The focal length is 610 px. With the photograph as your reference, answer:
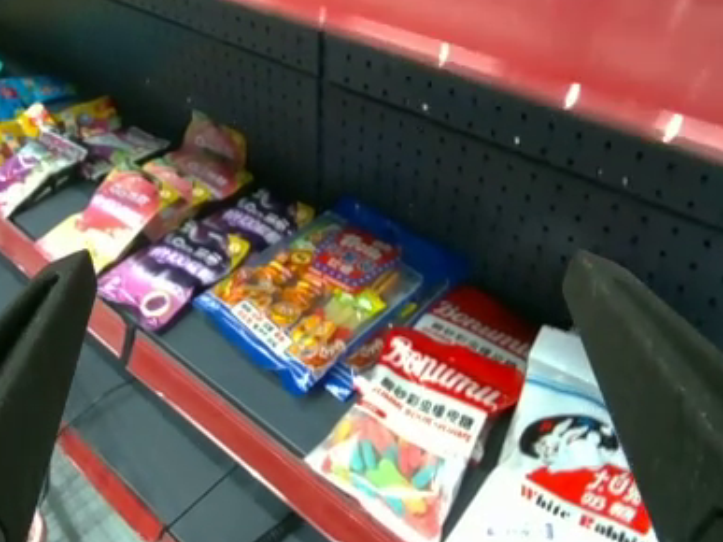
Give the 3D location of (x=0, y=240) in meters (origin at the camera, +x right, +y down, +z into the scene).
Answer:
(-0.466, -0.040, 0.750)

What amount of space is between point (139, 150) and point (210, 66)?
174mm

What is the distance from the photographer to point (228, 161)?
0.834 metres

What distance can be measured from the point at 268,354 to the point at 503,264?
0.879ft

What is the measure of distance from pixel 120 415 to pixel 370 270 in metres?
0.581

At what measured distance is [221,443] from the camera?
22.25 inches

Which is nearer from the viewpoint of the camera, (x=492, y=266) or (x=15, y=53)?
(x=492, y=266)

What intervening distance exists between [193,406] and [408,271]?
0.260 meters

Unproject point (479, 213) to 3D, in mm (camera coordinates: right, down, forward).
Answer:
(119, -57, 657)

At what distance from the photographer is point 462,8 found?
0.212 meters

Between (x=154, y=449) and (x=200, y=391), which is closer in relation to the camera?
(x=200, y=391)

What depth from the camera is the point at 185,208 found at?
746mm

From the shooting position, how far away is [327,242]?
68.2 centimetres

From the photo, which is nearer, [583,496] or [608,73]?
[608,73]

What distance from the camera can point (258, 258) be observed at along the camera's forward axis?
0.660 metres

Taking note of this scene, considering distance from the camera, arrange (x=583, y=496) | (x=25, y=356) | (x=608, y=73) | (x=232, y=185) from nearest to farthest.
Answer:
(x=25, y=356) → (x=608, y=73) → (x=583, y=496) → (x=232, y=185)

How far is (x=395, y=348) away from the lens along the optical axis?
1.880 feet

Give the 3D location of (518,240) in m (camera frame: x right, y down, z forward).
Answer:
(0.155, -0.030, 0.645)

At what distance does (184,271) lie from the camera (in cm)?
66.1

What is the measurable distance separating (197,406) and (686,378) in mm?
536

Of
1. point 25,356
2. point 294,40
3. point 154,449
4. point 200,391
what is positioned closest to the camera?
point 25,356

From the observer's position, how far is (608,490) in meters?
0.485

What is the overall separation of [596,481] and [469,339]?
176mm
